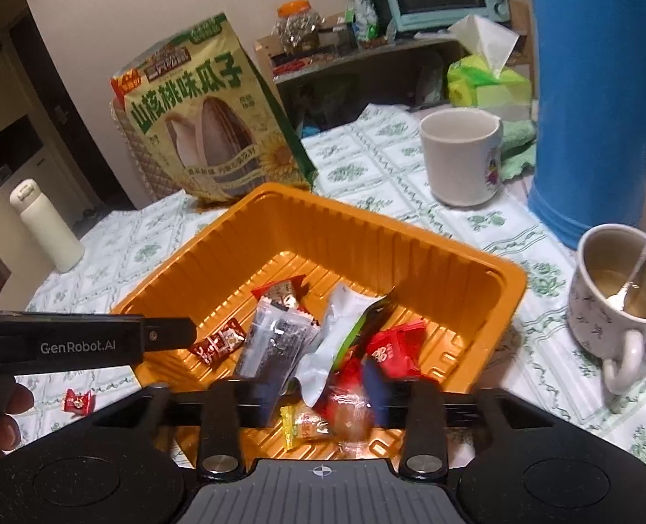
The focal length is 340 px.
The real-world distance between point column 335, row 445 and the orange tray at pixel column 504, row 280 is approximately 153 millimetres.
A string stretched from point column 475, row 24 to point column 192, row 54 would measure 395 millimetres.
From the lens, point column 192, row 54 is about 314 millimetres away.
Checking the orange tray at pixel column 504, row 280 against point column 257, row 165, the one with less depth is the orange tray at pixel column 504, row 280.
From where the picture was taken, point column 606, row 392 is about 169 millimetres away.
